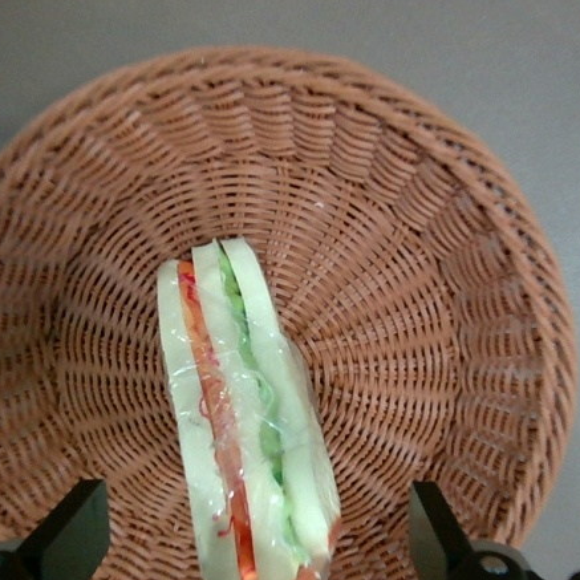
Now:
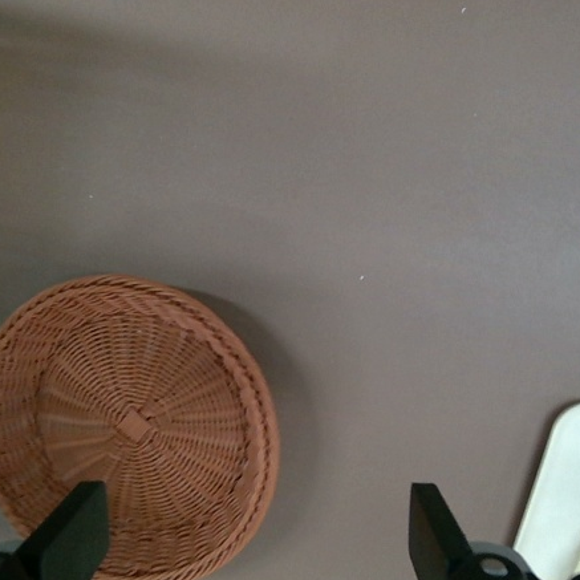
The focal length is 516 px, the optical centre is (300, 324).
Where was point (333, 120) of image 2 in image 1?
out of view
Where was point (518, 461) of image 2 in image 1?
out of view
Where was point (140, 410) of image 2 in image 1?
hidden
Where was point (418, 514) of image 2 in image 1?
on the gripper
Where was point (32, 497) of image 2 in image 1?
[13, 450]
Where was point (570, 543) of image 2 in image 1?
out of view
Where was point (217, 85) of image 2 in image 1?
out of view
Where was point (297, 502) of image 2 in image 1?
hidden
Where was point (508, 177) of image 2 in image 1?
out of view
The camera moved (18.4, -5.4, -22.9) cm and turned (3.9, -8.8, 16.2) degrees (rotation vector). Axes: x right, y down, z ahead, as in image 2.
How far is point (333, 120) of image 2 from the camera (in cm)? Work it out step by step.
Same point in image 1: out of view, so can't triangulate
Depth ≈ 44.6 cm
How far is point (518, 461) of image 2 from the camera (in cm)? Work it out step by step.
Same point in image 1: out of view, so can't triangulate
Depth ≈ 46.4 cm
